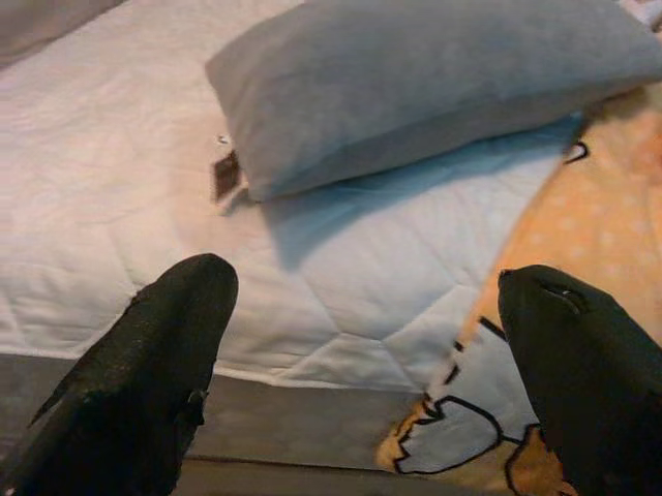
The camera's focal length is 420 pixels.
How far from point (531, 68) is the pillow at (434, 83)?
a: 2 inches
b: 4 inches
b
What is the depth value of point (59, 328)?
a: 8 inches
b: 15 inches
b
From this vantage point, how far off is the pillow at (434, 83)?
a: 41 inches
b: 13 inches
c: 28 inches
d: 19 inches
b
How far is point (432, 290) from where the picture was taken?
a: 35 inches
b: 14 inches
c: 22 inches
b
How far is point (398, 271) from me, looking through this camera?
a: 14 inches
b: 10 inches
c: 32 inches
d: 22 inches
a
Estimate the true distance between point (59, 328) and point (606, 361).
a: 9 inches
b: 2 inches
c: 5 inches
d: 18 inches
d
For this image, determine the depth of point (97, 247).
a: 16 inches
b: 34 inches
a
